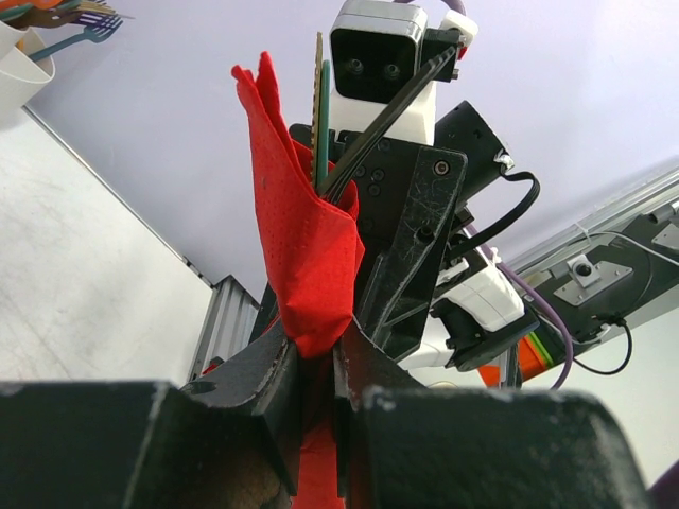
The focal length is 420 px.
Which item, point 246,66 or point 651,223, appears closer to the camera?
point 246,66

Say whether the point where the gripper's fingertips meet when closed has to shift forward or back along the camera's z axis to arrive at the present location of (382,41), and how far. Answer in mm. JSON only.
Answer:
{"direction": "forward", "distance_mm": 37}

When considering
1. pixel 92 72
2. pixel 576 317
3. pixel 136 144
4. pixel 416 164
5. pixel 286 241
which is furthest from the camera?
pixel 576 317

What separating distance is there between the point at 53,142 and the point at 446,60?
0.585 m

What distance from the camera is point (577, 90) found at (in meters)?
0.662

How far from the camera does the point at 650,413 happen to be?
191.0 centimetres

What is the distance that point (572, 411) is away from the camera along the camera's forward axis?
0.032 metres

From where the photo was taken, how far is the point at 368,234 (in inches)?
8.16

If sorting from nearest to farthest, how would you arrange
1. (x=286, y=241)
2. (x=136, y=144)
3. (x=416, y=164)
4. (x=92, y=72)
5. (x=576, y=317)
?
(x=286, y=241), (x=416, y=164), (x=92, y=72), (x=136, y=144), (x=576, y=317)

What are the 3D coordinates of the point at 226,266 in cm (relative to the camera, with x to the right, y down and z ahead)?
(-20.6, 1.4, 77.6)

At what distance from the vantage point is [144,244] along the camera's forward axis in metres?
0.623

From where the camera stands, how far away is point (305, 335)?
0.105m

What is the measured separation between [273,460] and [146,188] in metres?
0.714

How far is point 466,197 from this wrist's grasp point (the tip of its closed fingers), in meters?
0.169

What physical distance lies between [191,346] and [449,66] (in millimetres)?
520

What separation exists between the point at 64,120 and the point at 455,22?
0.642m

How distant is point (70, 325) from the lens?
0.436m

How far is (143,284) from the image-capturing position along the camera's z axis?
22.50 inches

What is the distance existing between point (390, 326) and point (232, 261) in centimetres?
60.8

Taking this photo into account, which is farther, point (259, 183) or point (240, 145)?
point (240, 145)

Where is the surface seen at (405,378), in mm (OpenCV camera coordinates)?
(13, 23, 80)

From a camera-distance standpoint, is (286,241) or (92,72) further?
(92,72)

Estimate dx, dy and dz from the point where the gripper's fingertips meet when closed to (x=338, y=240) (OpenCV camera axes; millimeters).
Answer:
(5, -22, -45)

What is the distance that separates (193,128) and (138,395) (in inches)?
26.92

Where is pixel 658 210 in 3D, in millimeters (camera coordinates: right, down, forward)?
(589, -89, 757)

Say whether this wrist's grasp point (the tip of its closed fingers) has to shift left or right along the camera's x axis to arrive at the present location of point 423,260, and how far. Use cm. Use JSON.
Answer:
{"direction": "right", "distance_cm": 4.6}

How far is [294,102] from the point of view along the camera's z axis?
63.8 centimetres
